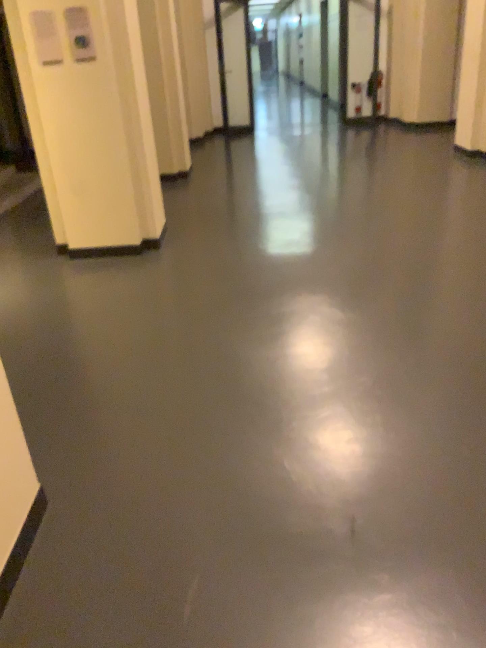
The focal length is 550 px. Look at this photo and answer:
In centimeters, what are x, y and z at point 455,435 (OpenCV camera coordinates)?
(83, 46, 211)

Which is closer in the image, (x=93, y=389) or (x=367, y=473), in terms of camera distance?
(x=367, y=473)

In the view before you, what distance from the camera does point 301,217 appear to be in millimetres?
4875

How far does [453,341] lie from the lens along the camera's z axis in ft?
9.06

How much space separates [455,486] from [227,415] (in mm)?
934

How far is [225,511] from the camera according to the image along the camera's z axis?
1836mm

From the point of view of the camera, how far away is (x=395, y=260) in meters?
3.84

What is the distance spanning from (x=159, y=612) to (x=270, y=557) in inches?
14.1

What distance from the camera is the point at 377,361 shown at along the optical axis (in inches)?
104

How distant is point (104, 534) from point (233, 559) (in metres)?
0.44

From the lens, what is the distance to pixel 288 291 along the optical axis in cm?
349

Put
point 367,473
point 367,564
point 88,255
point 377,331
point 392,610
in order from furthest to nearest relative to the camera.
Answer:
point 88,255 > point 377,331 > point 367,473 > point 367,564 > point 392,610

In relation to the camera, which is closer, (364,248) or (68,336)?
(68,336)

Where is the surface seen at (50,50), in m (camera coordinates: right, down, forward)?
(-1.27, -1.77, 3.63)

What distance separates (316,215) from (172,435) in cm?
316

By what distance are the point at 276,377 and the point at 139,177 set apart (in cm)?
228

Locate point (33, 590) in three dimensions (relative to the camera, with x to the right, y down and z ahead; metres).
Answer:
(-0.62, 0.81, 1.62)

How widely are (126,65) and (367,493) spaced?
131 inches

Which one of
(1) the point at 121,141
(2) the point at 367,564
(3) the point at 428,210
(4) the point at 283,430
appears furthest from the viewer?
(3) the point at 428,210

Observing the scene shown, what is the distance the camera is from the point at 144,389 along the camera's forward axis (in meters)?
2.56

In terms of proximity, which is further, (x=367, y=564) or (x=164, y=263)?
(x=164, y=263)

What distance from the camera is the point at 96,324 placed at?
3221mm

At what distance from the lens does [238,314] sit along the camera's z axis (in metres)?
3.23
